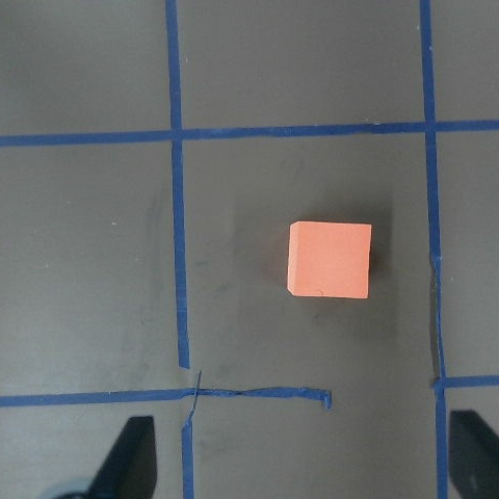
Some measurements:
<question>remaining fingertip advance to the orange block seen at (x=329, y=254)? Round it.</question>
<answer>23 cm</answer>
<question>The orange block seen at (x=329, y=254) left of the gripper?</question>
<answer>no</answer>
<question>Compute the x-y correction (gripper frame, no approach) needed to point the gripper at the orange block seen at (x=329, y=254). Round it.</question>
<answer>right 4 cm / up 3 cm</answer>
